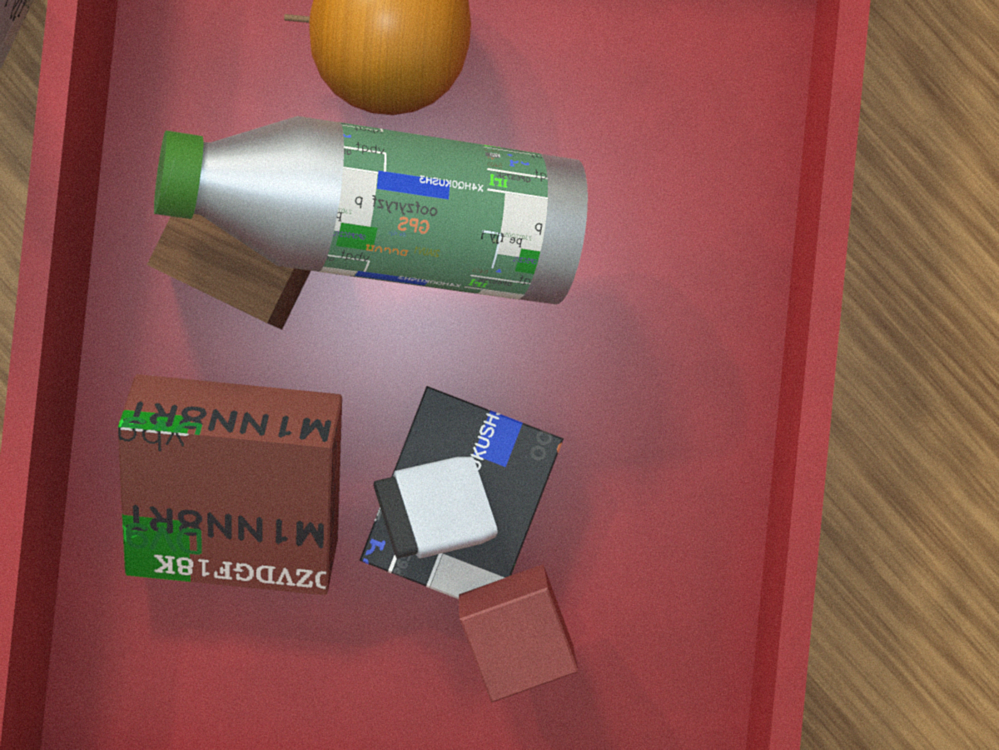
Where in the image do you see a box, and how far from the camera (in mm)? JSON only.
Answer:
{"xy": [230, 483], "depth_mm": 805}

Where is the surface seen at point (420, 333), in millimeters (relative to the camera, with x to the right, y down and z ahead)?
(-31, -16, 863)

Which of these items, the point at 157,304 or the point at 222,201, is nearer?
the point at 222,201

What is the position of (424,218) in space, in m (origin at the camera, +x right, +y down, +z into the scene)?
(-0.027, -0.055, 0.767)

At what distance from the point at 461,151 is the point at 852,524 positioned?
22.4 cm

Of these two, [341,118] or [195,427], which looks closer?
[195,427]

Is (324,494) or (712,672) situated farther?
(712,672)

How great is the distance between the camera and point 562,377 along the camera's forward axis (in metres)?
0.86

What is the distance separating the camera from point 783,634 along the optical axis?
0.79m

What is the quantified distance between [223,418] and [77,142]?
12.0cm

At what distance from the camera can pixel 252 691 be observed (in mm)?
860

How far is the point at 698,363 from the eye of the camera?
862 millimetres

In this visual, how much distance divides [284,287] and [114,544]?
13.4cm

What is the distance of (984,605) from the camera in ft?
2.83

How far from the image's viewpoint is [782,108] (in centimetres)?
86.4

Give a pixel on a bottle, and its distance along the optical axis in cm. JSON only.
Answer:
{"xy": [386, 205], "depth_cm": 76.3}

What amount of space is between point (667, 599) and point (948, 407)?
0.14 m

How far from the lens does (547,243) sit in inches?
30.63

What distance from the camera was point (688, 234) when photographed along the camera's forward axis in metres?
0.86
